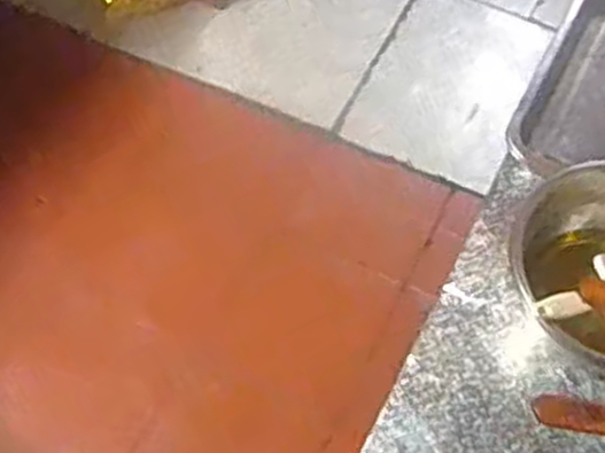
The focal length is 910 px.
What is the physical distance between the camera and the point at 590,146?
1004 mm

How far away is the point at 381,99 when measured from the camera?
2.136 m

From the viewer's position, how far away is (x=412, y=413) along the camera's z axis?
2.789ft

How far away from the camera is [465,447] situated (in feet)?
2.720

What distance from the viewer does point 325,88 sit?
211.1 centimetres

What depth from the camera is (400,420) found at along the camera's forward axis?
848 mm

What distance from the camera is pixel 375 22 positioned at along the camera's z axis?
2.199 m

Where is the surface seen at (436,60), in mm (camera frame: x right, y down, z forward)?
(316, -388, 2119)

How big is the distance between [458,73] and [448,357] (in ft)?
4.316

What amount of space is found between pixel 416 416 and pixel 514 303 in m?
0.160

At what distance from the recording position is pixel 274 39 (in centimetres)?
218.6

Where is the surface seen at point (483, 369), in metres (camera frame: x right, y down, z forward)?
(0.178, 0.140, 0.871)

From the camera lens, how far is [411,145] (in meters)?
2.086

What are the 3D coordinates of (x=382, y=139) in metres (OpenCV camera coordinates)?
(0.189, -0.202, 2.111)
